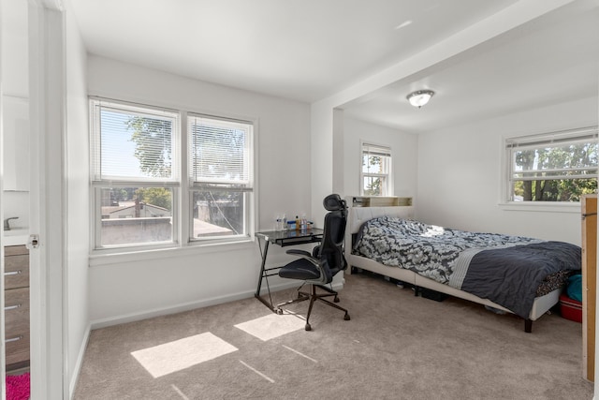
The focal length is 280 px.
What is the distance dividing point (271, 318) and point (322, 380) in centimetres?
101

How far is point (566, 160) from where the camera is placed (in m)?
4.06

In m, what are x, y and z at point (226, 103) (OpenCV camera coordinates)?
(-0.85, -1.11, 3.24)

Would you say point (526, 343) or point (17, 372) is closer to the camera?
point (17, 372)

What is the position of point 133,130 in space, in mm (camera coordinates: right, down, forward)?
(-1633, -681, 2766)

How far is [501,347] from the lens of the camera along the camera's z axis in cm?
229

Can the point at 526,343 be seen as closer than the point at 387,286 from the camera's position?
Yes

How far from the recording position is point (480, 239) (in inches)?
147

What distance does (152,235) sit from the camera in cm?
289

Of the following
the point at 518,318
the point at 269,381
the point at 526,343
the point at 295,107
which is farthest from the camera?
the point at 295,107

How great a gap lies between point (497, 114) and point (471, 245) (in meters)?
2.53

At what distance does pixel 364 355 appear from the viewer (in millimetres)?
2150

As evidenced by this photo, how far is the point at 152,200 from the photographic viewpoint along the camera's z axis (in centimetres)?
287

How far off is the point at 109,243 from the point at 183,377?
151 centimetres

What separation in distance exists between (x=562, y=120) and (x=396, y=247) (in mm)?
3019

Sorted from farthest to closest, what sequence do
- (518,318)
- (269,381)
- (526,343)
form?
(518,318) > (526,343) > (269,381)

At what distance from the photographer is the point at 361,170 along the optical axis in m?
4.89

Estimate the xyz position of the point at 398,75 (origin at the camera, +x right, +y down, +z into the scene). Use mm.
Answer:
(963, -1214, 2744)

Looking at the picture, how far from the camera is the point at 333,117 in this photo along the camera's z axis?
3.57m

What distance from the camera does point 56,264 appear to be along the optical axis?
1564 mm

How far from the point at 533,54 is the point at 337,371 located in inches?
127

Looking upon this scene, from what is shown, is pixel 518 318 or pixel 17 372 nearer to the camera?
pixel 17 372

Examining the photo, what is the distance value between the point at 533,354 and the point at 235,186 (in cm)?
312
